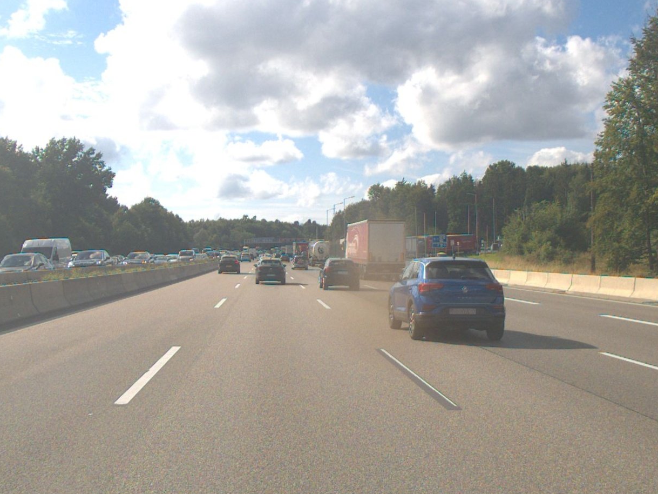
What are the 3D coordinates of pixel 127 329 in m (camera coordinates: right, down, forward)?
(-4.23, 1.66, 18.10)

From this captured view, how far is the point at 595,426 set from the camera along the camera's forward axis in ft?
26.6

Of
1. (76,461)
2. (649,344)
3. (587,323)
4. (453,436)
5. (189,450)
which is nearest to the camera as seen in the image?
(76,461)

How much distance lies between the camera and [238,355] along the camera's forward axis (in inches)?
539

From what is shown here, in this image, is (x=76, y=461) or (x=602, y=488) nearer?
(x=602, y=488)

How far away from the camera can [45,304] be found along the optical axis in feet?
74.7

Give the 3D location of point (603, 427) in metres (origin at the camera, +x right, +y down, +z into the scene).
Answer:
(2.51, 1.57, 8.12)

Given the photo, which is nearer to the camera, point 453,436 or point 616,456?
point 616,456

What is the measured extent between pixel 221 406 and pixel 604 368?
618 cm

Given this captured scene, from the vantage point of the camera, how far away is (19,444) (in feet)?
22.9

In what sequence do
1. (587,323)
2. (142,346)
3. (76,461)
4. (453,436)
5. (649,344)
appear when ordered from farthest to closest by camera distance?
(587,323), (649,344), (142,346), (453,436), (76,461)

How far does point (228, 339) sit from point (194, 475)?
1042cm

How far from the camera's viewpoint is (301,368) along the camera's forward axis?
12.3m

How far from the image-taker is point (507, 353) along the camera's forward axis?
14.5 metres

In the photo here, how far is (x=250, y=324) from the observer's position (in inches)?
798

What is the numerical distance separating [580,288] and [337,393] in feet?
108

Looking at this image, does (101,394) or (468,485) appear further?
(101,394)

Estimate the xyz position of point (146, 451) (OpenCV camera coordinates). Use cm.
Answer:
(-146, 155, 689)

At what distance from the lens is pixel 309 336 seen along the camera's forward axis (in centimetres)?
1704

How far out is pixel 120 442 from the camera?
7.20m

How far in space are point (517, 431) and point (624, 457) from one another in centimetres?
119

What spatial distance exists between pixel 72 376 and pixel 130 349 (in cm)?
316

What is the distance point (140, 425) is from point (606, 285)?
33019mm
